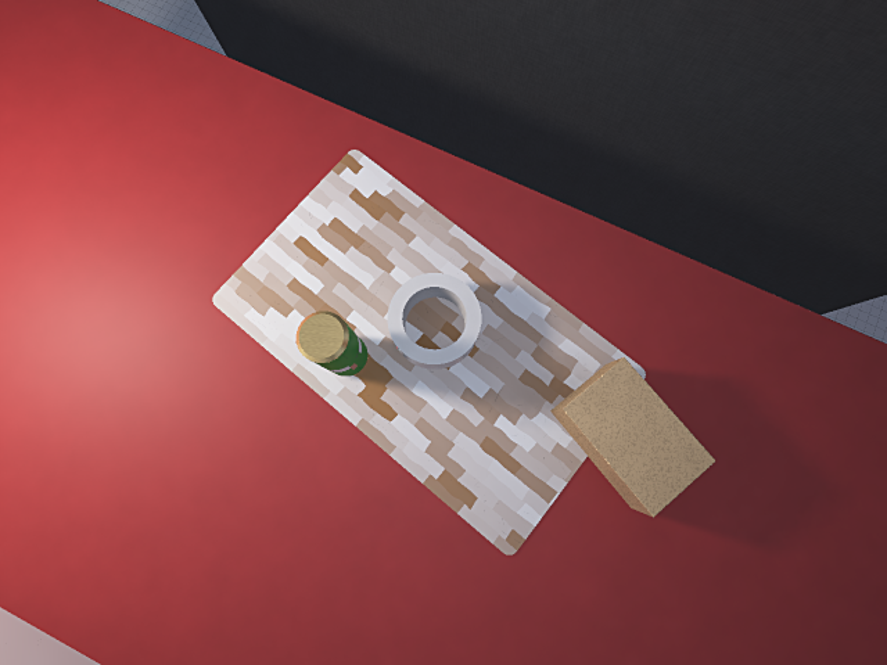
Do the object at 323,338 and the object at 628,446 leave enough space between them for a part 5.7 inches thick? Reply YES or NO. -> YES.
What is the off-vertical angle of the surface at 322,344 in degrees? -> 90
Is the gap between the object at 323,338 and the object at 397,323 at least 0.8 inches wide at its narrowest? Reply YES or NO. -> YES.
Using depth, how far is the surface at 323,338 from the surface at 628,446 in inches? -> 13.5
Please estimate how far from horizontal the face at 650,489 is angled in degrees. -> 0
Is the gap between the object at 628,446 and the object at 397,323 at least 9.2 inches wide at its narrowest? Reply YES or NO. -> NO.
